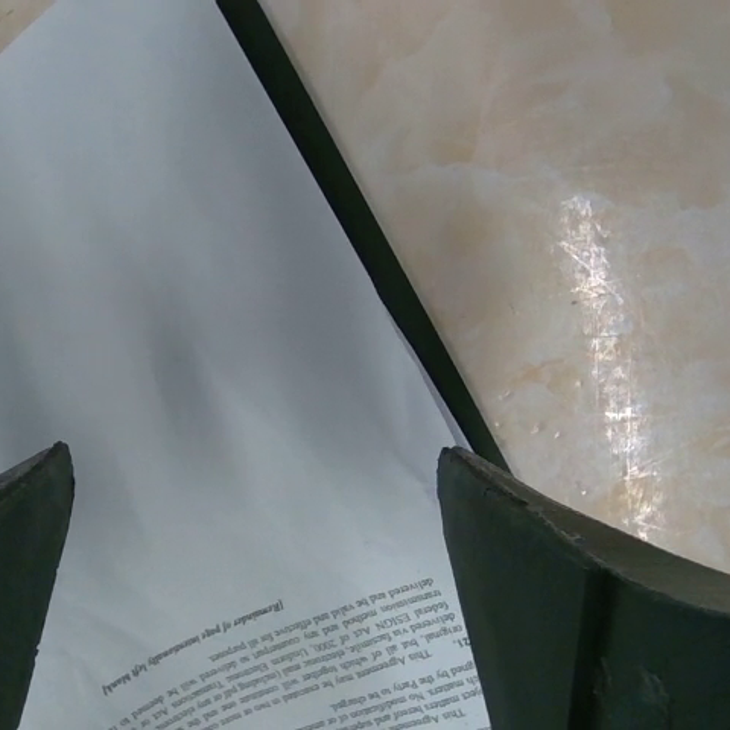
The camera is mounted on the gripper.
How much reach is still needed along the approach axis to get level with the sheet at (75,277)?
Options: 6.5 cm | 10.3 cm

6.5 cm

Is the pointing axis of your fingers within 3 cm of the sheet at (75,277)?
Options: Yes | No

No

